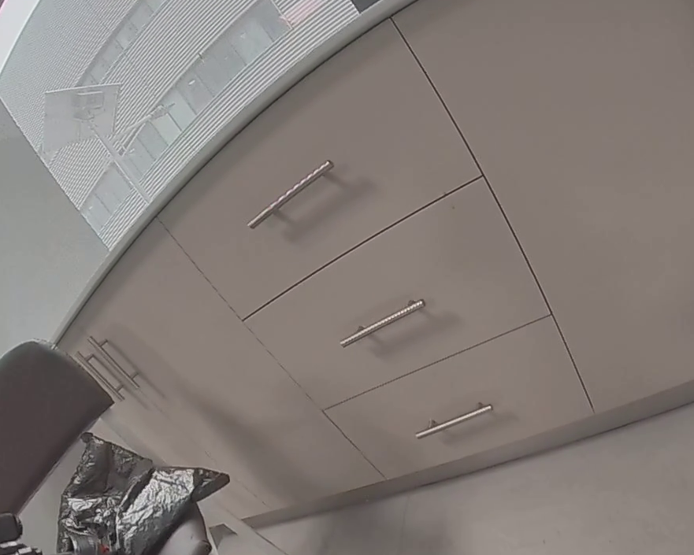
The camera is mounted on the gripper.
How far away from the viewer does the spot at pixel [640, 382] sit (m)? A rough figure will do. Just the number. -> 0.54
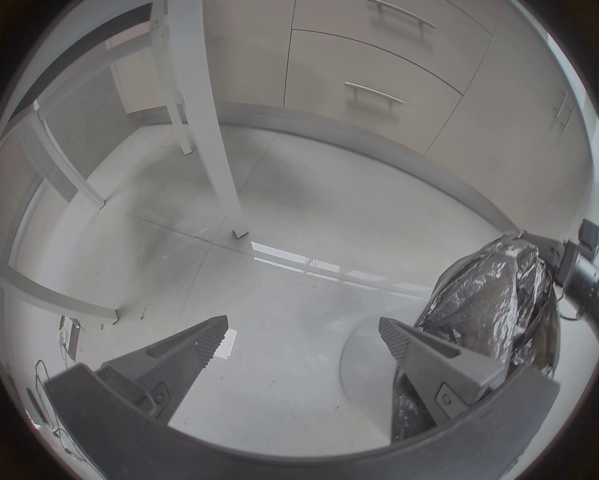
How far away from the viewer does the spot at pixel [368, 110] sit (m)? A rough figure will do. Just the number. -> 0.34
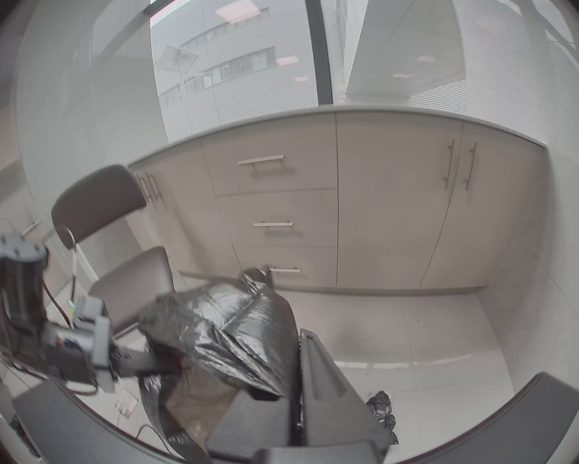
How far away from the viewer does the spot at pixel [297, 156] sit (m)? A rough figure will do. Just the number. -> 0.51
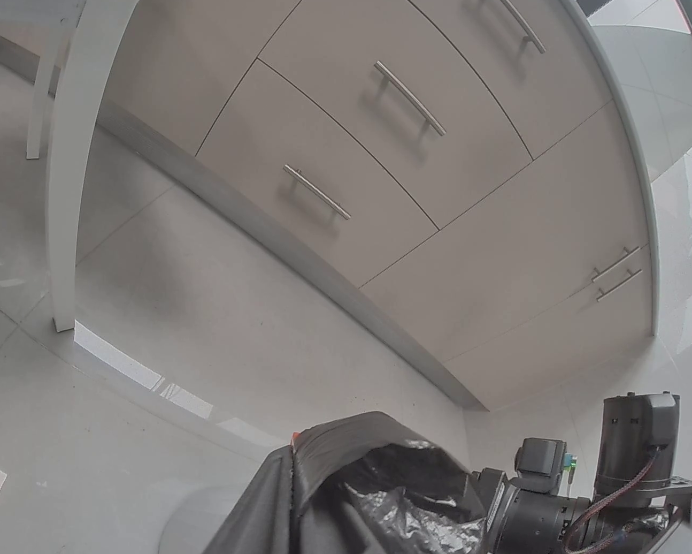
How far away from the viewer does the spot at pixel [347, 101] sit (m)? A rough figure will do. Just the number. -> 0.43
